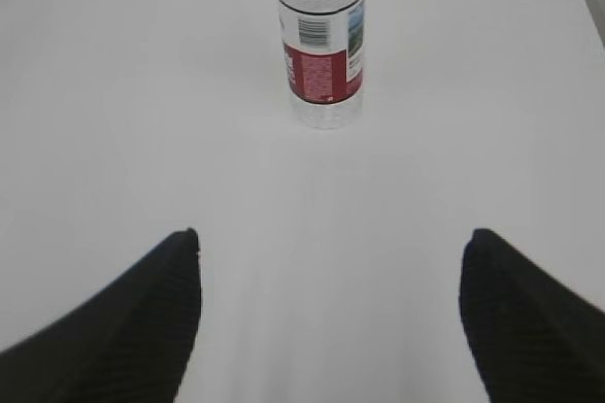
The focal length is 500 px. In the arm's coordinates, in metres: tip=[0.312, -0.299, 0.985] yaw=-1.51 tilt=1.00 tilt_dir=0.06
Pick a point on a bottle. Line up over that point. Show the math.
Bottle: at (321, 36)
Where the gripper would land: (322, 382)
Error right in the image ~ 0.002 m
Error up in the image ~ 0.206 m
Image right, in the arm's axes = (cos(yaw), sin(yaw)) = (cos(-1.51), sin(-1.51)) = (0.061, -0.998)
Image up, in the arm's axes = (-sin(yaw), cos(yaw)) = (0.998, 0.061)
Move = error right * image right + error up * image up = 0.002 * (0.061, -0.998) + 0.206 * (0.998, 0.061) = (0.206, 0.011) m
New position = tip + move = (0.312, -0.299) + (0.206, 0.011) = (0.518, -0.288) m
Length of the move = sqrt(0.206**2 + 0.011**2) = 0.206 m
Lined up already (within 0.02 m)? 0.206 >= 0.02, so no
